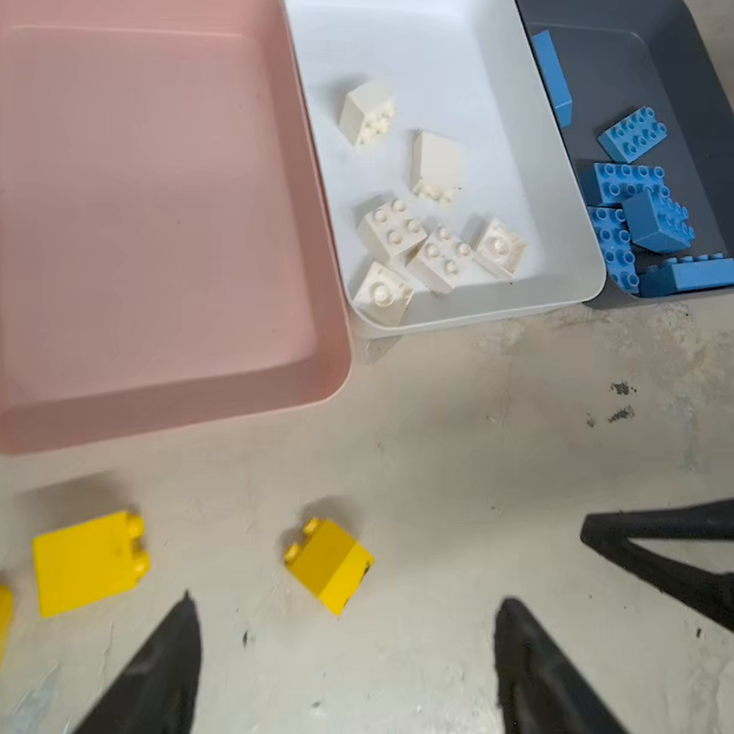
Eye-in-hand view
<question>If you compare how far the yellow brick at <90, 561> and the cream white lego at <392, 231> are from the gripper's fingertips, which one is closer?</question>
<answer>The yellow brick</answer>
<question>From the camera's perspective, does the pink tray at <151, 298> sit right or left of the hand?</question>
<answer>Left</answer>
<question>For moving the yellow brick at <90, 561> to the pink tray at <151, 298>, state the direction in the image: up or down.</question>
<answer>Up</answer>
